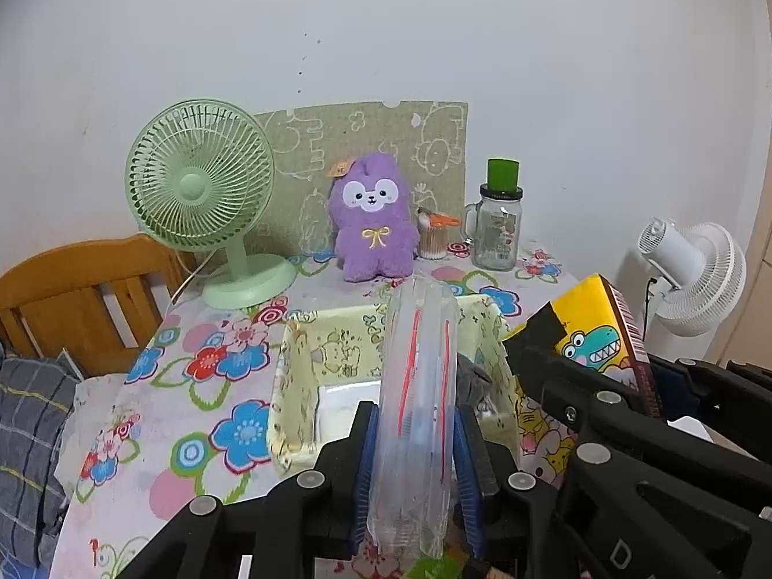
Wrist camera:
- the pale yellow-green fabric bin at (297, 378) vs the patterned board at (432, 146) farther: patterned board
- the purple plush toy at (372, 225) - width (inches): 5.1
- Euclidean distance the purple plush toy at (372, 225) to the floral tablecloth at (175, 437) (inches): 16.2
